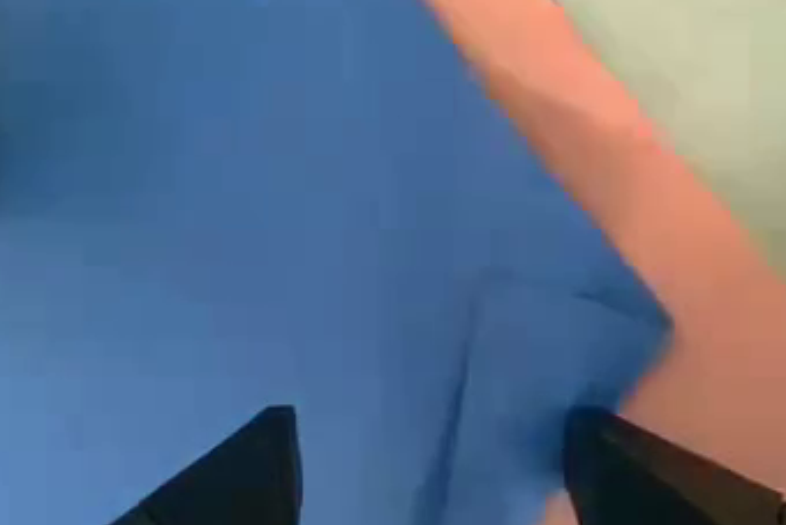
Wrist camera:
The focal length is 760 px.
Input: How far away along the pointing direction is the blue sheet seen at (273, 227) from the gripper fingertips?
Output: 1.2 inches in the pointing direction.
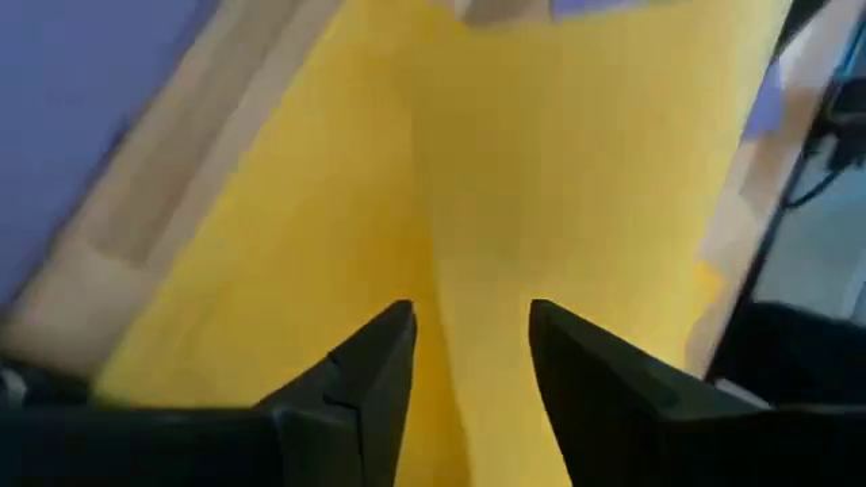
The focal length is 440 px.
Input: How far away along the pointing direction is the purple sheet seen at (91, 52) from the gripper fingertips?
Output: 3.4 inches in the pointing direction.
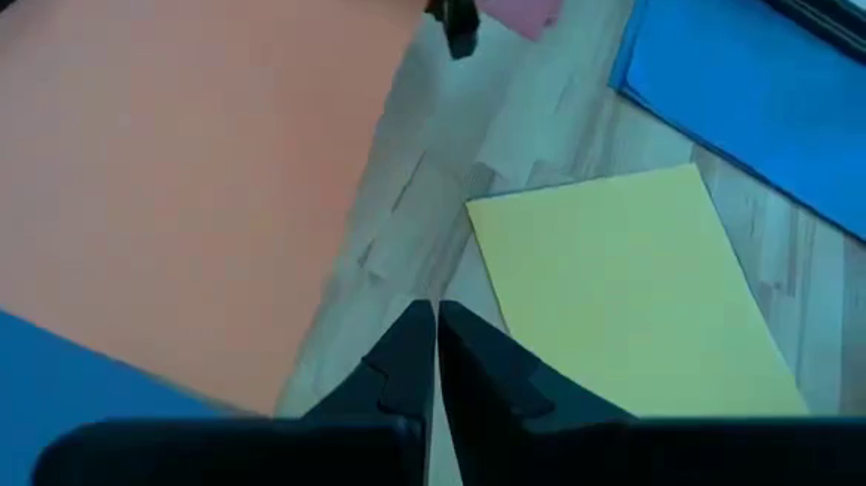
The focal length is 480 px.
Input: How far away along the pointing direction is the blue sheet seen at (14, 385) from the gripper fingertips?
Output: 4.0 inches in the pointing direction.
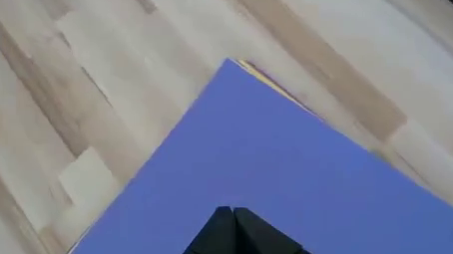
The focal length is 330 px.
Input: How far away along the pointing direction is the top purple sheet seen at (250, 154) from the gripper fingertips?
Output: 6.6 inches in the pointing direction.
